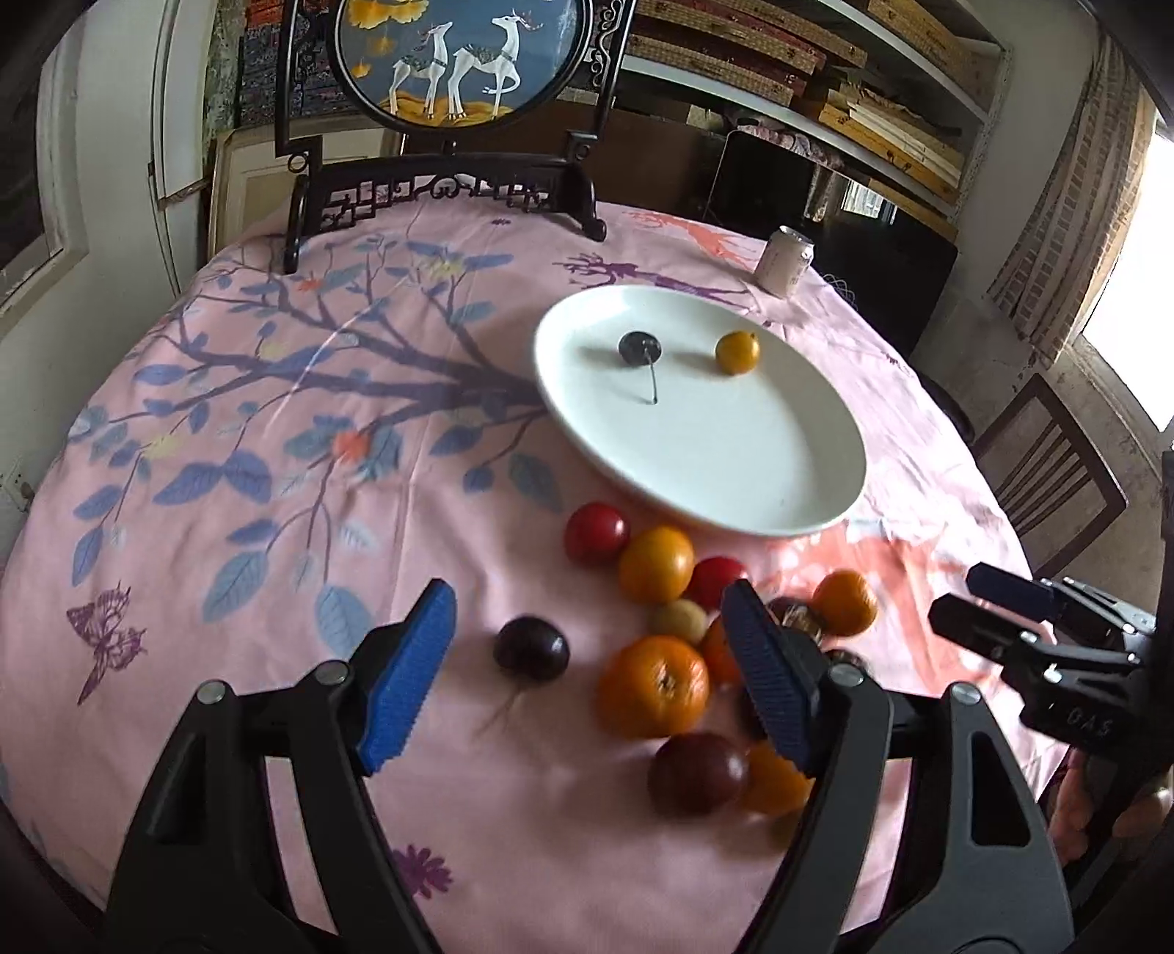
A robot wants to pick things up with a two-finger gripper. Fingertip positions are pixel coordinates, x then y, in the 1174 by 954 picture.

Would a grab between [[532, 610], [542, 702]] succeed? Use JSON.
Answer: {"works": true}

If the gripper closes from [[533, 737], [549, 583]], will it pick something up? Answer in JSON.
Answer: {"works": true}

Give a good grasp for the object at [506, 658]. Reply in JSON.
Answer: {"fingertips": [[522, 706], [535, 606]]}

